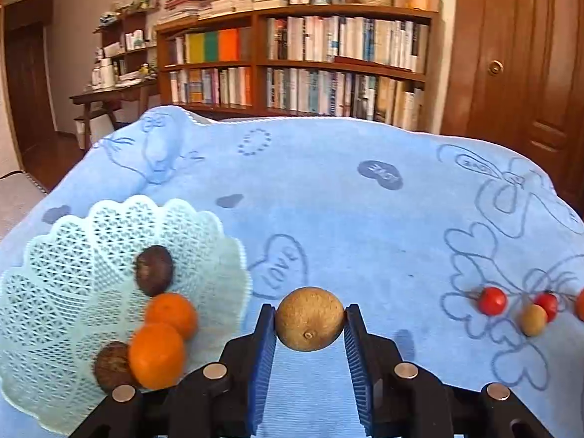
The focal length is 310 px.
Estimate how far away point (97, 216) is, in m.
0.24
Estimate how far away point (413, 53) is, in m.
0.99
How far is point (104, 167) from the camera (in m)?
0.31
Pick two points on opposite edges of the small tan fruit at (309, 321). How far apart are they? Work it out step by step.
Physical size: about 2.5 cm
Opposite edges: (309, 286), (309, 350)
Size in pixels = 350 - 286 = 64 px
